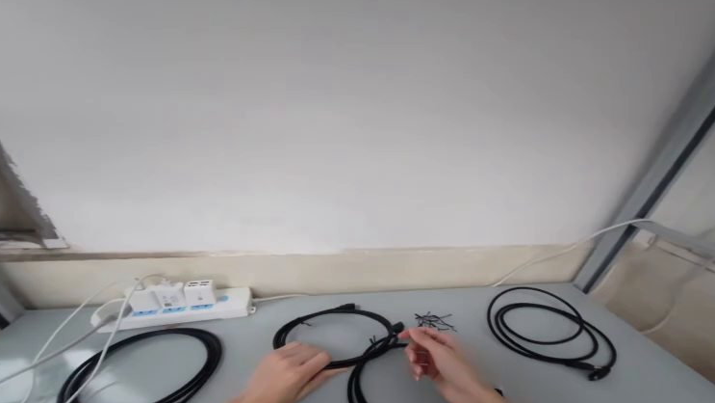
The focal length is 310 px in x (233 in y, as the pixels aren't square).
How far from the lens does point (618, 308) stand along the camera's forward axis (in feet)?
2.303

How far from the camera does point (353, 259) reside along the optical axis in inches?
23.20

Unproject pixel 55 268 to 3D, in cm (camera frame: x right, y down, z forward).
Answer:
(-52.7, 16.0, 54.5)

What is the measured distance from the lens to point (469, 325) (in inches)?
19.90

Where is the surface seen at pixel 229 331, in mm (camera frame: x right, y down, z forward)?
(-215, 291, 488)

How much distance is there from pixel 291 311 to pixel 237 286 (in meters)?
0.130

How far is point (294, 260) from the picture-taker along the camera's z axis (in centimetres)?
57.5

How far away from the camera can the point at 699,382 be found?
1.288 feet

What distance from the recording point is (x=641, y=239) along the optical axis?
0.659m

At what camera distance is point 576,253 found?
0.631m

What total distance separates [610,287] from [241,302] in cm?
87.1

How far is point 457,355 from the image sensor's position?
0.337 m

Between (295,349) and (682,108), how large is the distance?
779 mm

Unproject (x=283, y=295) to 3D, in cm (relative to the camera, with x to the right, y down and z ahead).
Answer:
(-15.2, 25.7, 60.6)

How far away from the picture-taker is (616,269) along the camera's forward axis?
0.696 metres
